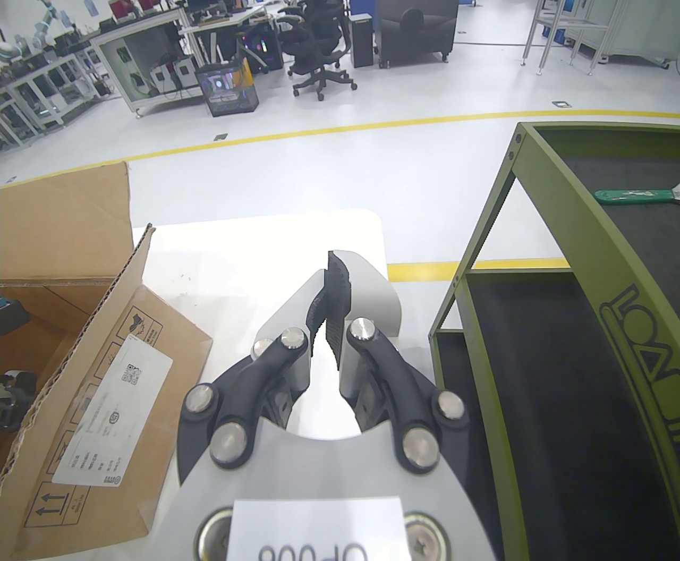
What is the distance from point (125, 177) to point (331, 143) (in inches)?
71.55

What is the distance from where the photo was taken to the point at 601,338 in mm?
444

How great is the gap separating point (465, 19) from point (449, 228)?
4339mm

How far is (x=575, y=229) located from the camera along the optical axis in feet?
0.759

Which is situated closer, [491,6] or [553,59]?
[553,59]

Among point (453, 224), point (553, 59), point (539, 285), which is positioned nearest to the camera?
point (539, 285)

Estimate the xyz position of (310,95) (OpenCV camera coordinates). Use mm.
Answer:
(-183, -1724, 2439)

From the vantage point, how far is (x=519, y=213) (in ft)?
3.933

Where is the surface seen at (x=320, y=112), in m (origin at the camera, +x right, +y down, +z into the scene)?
(-0.081, -1.382, 2.177)

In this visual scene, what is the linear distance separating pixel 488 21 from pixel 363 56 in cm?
231.1

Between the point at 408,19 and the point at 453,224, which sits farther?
the point at 408,19

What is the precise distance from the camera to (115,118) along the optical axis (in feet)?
10.051

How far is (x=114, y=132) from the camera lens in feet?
9.033

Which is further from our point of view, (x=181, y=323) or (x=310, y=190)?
(x=310, y=190)

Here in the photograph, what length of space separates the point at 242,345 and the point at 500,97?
8.735 feet

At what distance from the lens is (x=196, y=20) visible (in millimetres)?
2248

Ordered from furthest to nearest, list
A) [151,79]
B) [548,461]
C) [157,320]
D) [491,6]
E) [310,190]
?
[491,6], [151,79], [310,190], [548,461], [157,320]

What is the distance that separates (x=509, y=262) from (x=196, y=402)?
126.8 centimetres

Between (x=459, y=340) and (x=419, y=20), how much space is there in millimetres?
3118

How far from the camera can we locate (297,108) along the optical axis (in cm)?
229.8

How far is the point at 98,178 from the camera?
0.812 feet

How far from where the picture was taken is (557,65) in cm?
219.6

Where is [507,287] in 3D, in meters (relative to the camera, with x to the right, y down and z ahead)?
(0.380, 0.034, 0.524)
